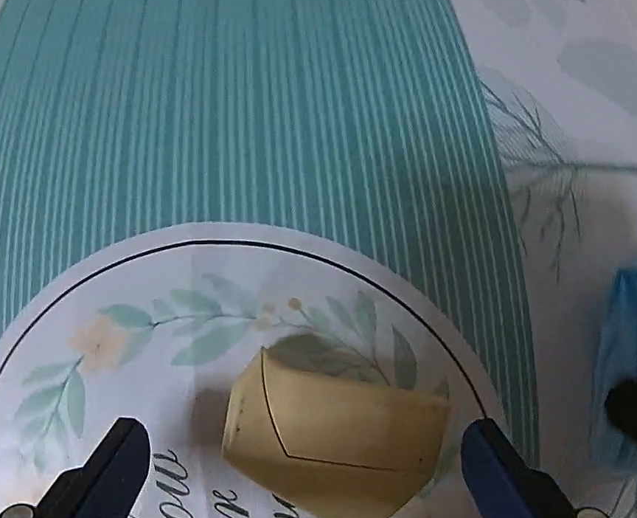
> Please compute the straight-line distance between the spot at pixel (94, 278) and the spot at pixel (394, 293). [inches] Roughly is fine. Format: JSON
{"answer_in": 4}
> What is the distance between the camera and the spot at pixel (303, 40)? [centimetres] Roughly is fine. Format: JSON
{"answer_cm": 17}
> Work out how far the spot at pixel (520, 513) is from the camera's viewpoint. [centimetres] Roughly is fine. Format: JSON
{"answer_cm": 8}
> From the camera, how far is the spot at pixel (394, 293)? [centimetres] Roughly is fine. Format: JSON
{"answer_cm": 14}
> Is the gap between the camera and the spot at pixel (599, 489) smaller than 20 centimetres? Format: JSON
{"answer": true}
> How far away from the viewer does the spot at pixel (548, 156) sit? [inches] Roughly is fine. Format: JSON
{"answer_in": 6}
